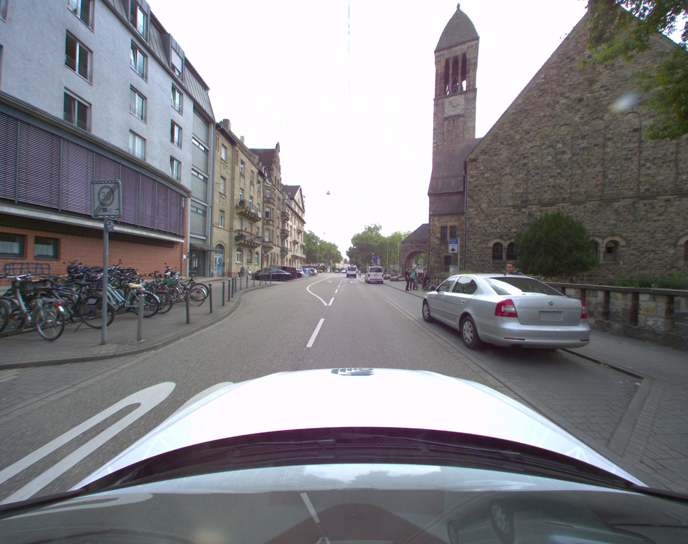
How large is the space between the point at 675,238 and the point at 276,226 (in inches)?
1889

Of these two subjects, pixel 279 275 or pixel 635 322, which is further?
pixel 279 275

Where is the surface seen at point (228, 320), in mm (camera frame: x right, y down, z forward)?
(-3545, 1444, 7559)

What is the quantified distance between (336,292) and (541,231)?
14172 millimetres

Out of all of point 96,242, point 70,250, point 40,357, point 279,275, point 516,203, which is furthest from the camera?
point 279,275

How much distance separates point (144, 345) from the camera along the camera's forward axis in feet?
15.6

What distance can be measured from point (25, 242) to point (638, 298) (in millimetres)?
21004

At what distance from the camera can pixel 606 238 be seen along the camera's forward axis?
17751mm

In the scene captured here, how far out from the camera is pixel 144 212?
1601 cm

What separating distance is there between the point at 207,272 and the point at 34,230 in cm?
1432

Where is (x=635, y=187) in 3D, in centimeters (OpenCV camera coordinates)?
(1922, -550, 1725)

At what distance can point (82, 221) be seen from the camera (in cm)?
1249

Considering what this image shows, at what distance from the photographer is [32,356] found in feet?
13.1

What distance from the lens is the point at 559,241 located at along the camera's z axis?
16.5 meters

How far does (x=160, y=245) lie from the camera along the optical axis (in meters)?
18.9

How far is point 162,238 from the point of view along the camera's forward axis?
18.6 meters

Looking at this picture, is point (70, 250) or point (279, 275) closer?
point (70, 250)

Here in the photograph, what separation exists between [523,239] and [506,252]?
2326 millimetres

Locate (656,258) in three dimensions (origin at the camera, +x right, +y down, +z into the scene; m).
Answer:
(19.99, -0.75, 16.75)

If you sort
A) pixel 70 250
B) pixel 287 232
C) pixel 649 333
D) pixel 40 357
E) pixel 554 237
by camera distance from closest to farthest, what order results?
pixel 40 357 < pixel 649 333 < pixel 70 250 < pixel 554 237 < pixel 287 232

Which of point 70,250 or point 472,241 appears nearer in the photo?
point 70,250

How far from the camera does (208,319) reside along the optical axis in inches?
284

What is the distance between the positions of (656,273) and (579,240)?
19.7 ft
